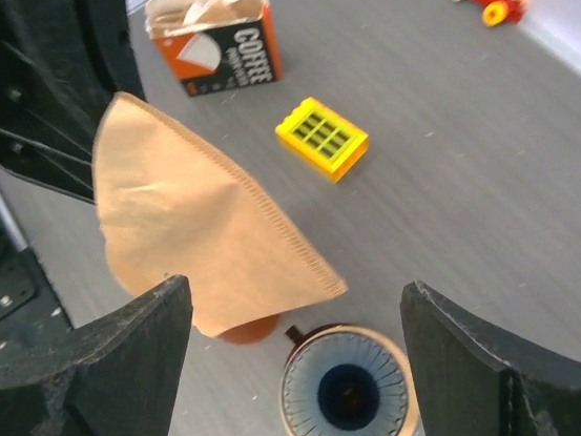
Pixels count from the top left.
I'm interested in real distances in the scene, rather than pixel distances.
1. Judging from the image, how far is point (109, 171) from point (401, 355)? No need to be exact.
30 centimetres
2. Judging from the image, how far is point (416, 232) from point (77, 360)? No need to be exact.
49 centimetres
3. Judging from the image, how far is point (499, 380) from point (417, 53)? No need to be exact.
63 centimetres
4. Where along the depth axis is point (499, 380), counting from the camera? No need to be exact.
7 centimetres
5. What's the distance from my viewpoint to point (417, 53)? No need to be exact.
63 centimetres
